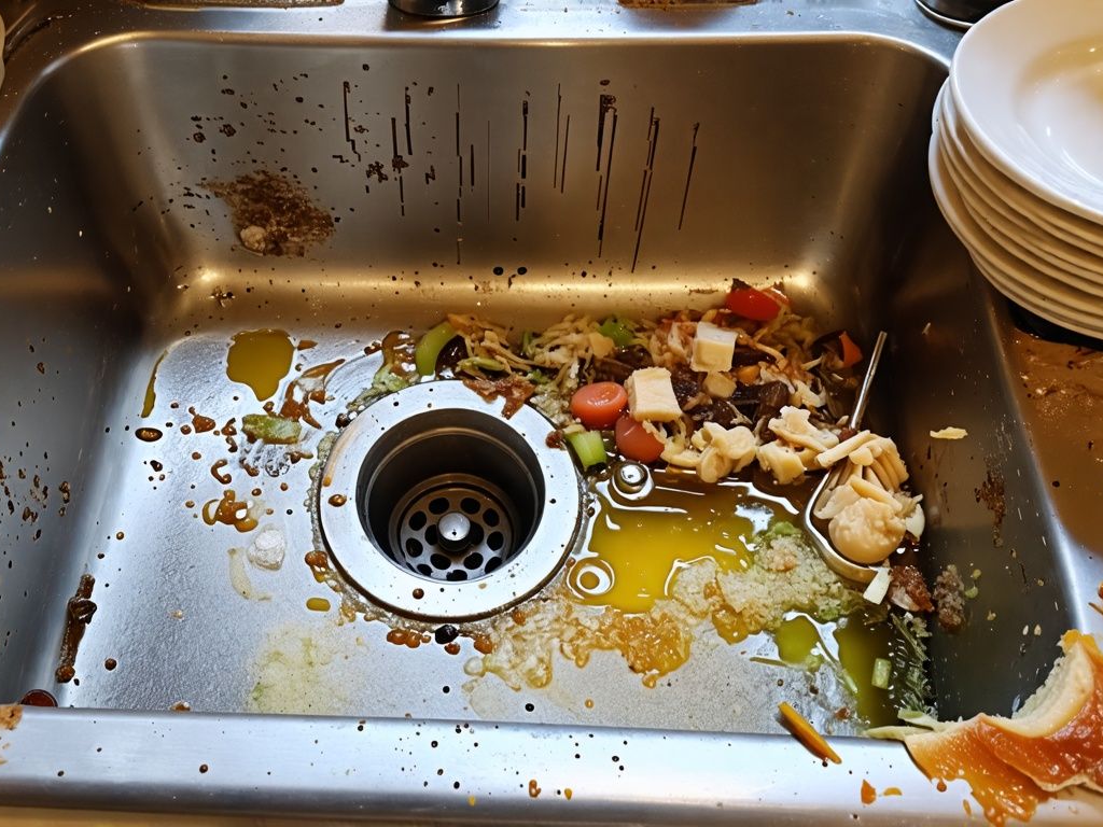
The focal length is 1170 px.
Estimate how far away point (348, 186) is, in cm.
54.7
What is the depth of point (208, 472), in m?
0.52
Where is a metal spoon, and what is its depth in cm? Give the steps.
Position in the image: (831, 478)
Opposite edges: (827, 565), (877, 334)
Size in pixels = sqrt((877 - 827)^2 + (565 - 334)^2) = 236 px
True size ≈ 9.8 cm
Distance = focal length * true size / size in pixels = 1170 * 9.8 / 236 = 48.6 cm
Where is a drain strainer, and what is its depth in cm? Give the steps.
Position in the image: (448, 503)
Opposite edges: (321, 491), (578, 517)
Size in pixels = sqrt((578 - 321)^2 + (517 - 491)^2) = 258 px
True size ≈ 11.6 cm
Distance = focal length * true size / size in pixels = 1170 * 11.6 / 258 = 52.6 cm
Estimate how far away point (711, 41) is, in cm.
49.6
